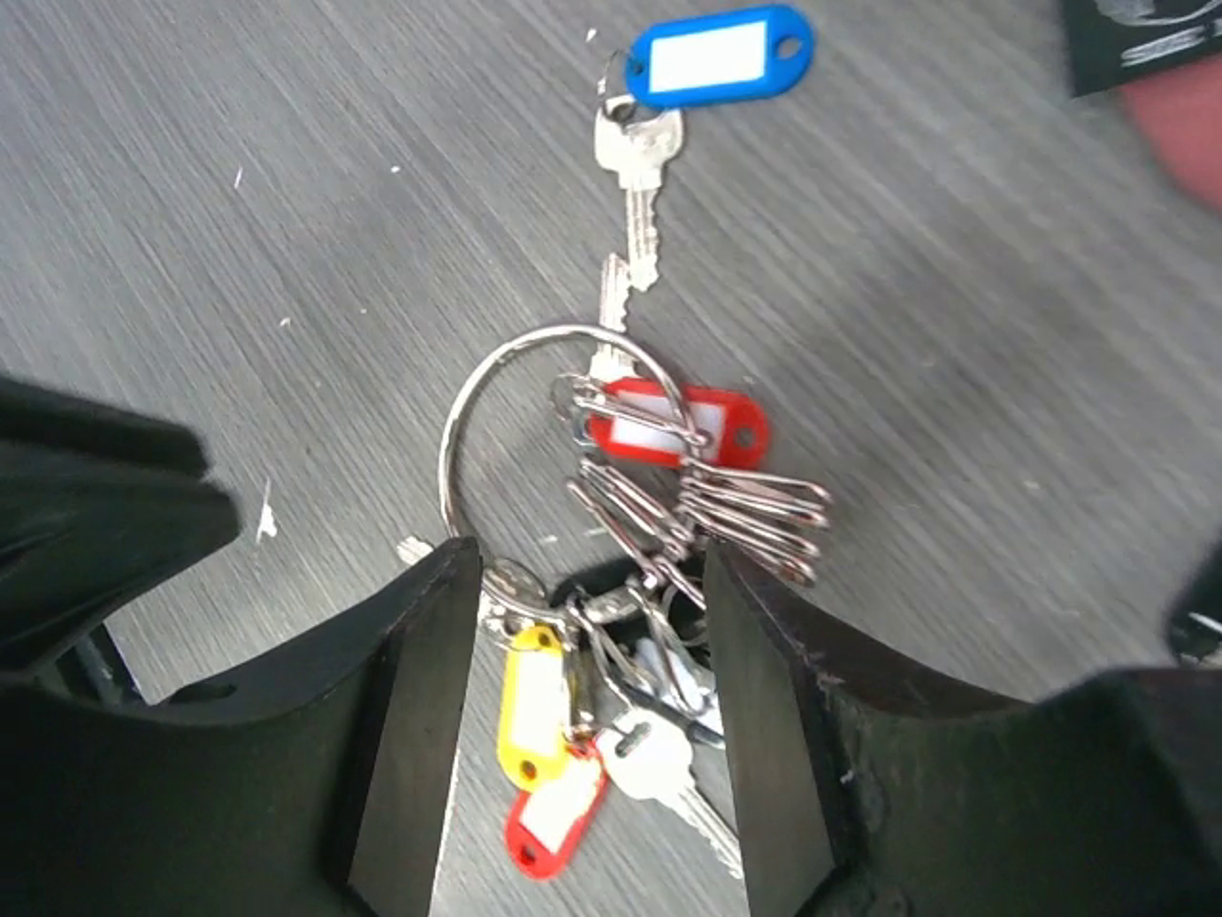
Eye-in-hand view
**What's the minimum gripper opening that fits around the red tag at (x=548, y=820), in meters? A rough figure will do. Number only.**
0.02

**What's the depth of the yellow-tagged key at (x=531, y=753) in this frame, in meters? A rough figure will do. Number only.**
0.22

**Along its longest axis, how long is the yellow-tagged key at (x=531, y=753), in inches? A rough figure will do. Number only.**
2

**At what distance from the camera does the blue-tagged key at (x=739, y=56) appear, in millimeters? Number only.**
187

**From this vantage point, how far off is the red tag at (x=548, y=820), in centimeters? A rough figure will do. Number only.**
22

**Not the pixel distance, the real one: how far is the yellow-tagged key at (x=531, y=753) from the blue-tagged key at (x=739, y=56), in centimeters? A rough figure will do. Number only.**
20

